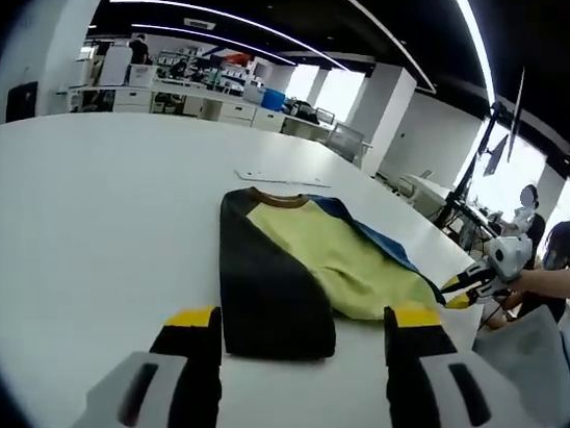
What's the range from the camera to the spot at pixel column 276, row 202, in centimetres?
43.3 cm
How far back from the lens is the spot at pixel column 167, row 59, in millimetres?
4063 mm
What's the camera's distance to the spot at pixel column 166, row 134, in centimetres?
60.4 cm
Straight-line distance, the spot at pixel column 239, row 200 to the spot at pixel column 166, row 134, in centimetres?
43.3 cm
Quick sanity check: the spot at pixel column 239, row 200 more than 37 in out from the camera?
nope
